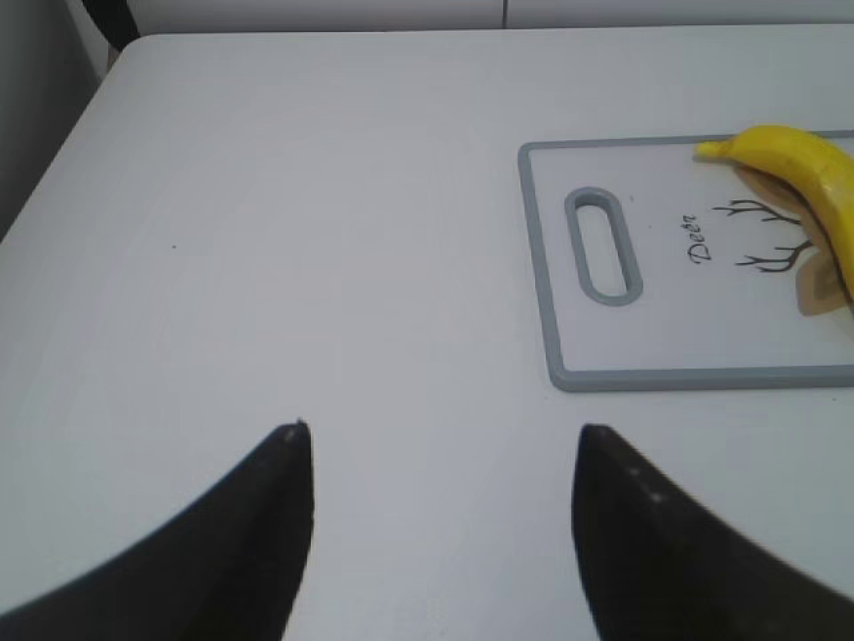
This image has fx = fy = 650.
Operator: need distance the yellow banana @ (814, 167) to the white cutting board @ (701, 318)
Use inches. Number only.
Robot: 5.6
